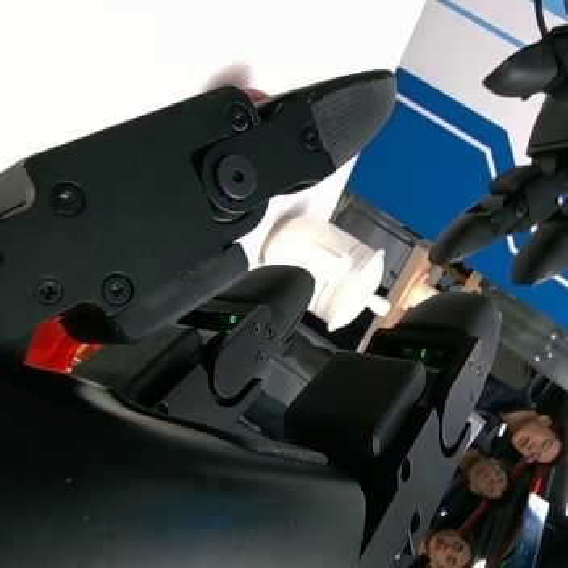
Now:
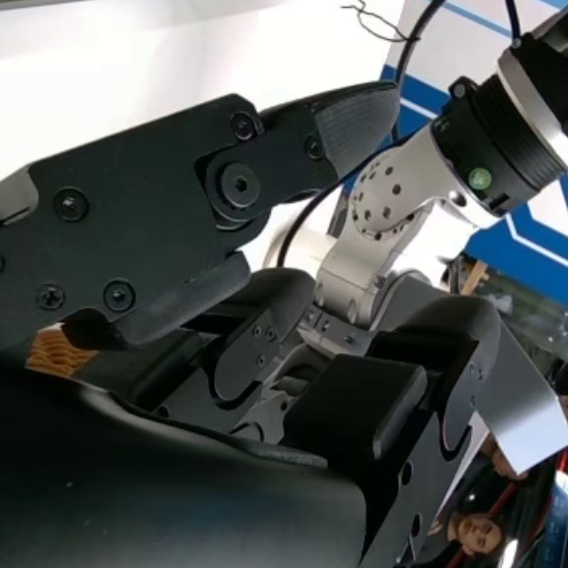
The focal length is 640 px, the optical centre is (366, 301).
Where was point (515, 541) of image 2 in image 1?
[483, 561]
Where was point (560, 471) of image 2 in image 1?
[534, 494]
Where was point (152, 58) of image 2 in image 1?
[173, 10]
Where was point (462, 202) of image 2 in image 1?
moved
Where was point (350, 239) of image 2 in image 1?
moved
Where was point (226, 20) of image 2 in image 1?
out of view
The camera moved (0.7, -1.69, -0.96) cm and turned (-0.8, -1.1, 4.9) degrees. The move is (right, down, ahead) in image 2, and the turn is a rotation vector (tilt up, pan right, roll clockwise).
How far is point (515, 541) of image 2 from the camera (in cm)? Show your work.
Same point in image 1: (483, 561)
Lens distortion: small
Without the rotation = (483, 561) rotated by (0.8, 1.1, -4.9) degrees = (516, 540)
Shift in x = 516 - 515 = 1 px, too small to triangulate
Depth by eye: about 465.8 cm
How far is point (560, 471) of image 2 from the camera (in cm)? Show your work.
Same point in image 1: (534, 494)
Lens distortion: small
Without the rotation = (534, 494) rotated by (0.8, 1.1, -4.9) degrees = (562, 470)
Shift in x = 562 - 560 = 2 px, too small to triangulate
Depth by eye: about 473.9 cm
